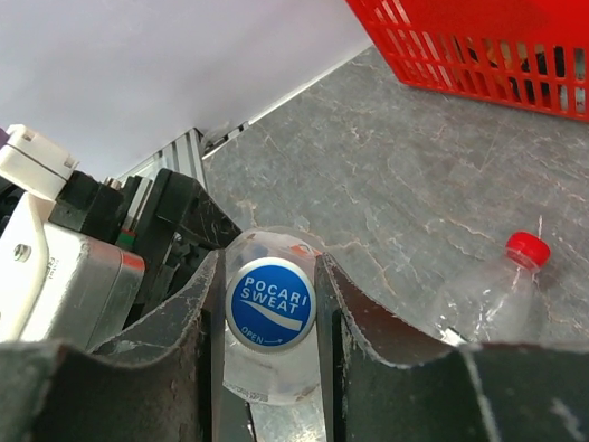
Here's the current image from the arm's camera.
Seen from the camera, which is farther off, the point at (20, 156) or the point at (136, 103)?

The point at (136, 103) is farther.

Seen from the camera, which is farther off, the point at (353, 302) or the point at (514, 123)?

The point at (514, 123) is farther.

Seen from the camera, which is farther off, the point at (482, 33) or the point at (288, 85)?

The point at (288, 85) is farther.

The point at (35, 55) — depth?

That's 57.6 cm.

